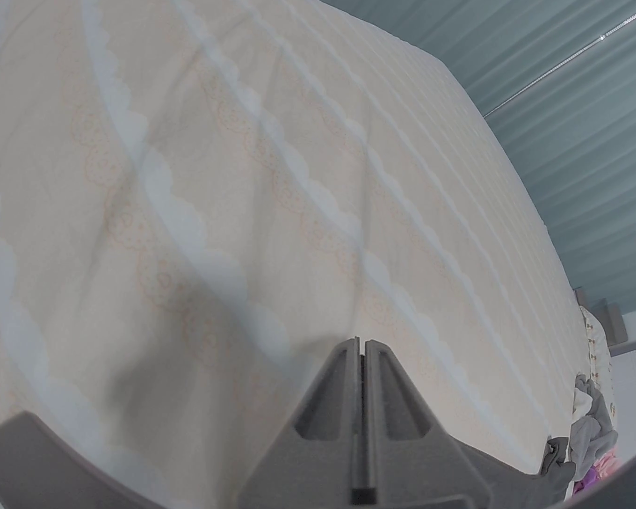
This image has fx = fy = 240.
### Determine whether the point at (x=270, y=25) is positioned farther from the camera than the point at (x=230, y=50).
(A) No
(B) Yes
(B)

### How far does the camera sit from the point at (x=437, y=65)?
(A) 63.6cm
(B) 15.8cm
(C) 31.7cm
(A)

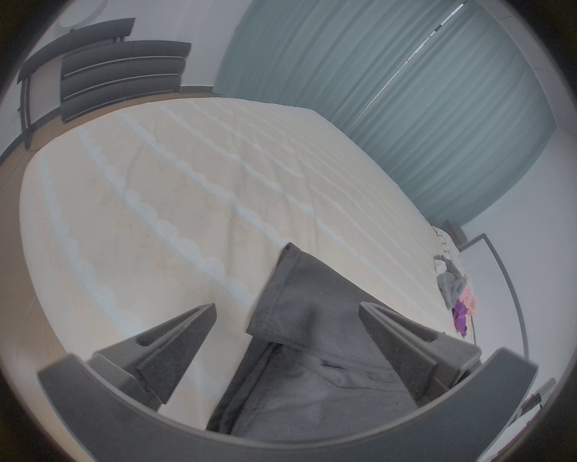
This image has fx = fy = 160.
### Determine whether the point at (x=411, y=163) is positioned farther from the camera than the point at (x=318, y=149).
(A) No
(B) Yes
(B)

### How far does the camera sit from the point at (x=383, y=229)?
(A) 65.4cm
(B) 37.9cm
(C) 113.0cm
(B)

